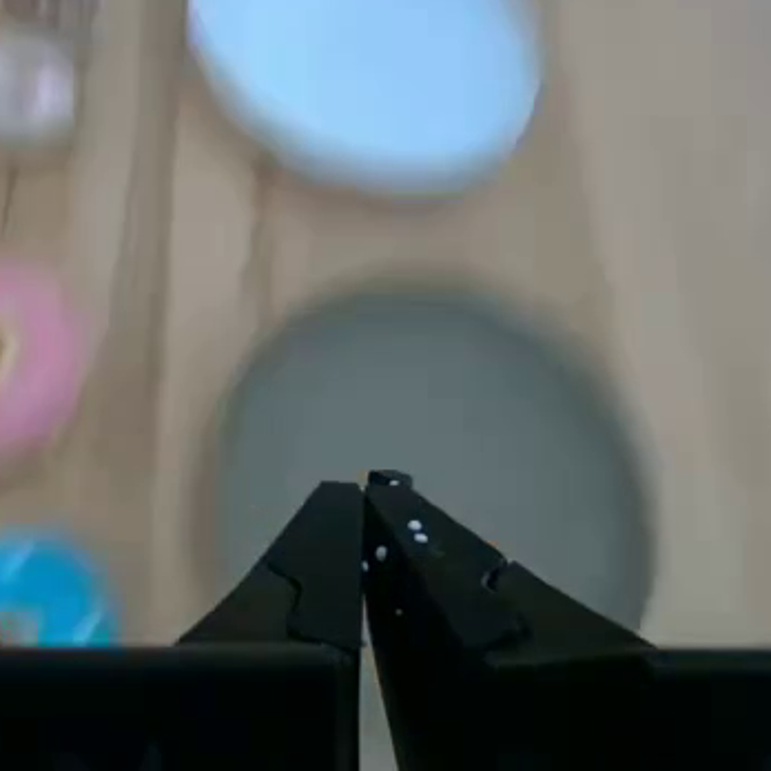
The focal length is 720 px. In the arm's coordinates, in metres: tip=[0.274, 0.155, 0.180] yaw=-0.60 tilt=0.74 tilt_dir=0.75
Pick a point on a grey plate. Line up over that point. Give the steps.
Grey plate: at (430, 450)
Going straight down, the gripper lands at: (221, 587)
Error right in the image ≈ 0.090 m
Error up in the image ≈ 0.060 m
Image right, in the arm's axes = (cos(yaw), sin(yaw)) = (cos(-0.60), sin(-0.60)) = (0.825, -0.565)
Image up, in the arm's axes = (-sin(yaw), cos(yaw)) = (0.565, 0.825)
Move = error right × image right + error up × image up = 0.090 × (0.825, -0.565) + 0.060 × (0.565, 0.825) = (0.108, -0.001) m
Target = tip + move = (0.274, 0.155) + (0.108, -0.001) = (0.382, 0.154) m
Length of the move = √(0.108² + (-0.001)²) = 0.108 m
Lined up before moving (within 0.02 m)? 0.108 ≥ 0.02, so no
